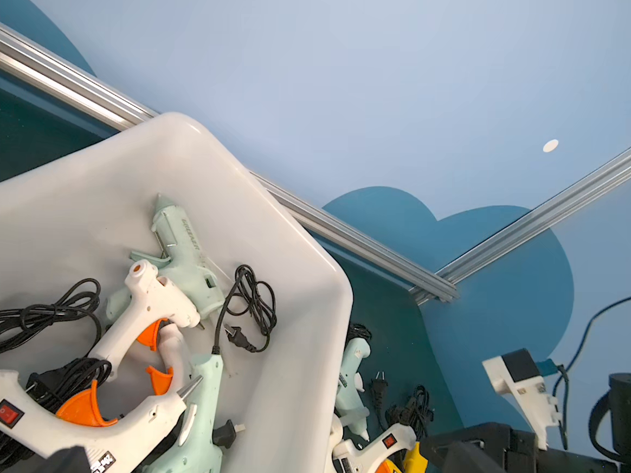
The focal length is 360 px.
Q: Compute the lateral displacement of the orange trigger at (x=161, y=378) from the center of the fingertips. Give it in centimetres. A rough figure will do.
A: Left: 10 centimetres
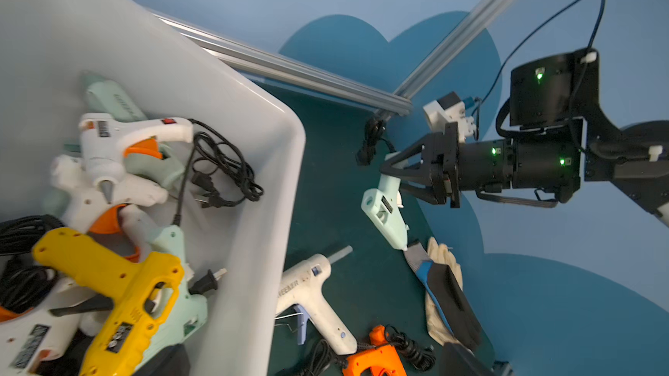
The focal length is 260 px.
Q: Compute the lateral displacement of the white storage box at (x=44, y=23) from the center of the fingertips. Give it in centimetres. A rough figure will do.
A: Left: 27 centimetres
